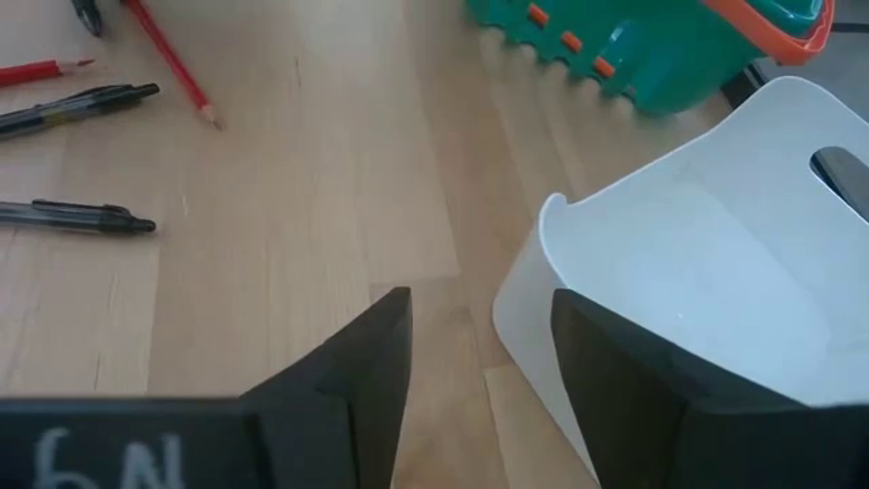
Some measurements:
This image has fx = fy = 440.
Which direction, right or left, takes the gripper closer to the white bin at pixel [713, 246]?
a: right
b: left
a

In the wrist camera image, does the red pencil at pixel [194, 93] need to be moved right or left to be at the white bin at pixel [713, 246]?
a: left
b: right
b

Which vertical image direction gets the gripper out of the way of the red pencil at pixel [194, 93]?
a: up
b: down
b

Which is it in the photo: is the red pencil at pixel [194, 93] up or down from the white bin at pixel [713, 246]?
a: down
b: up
b

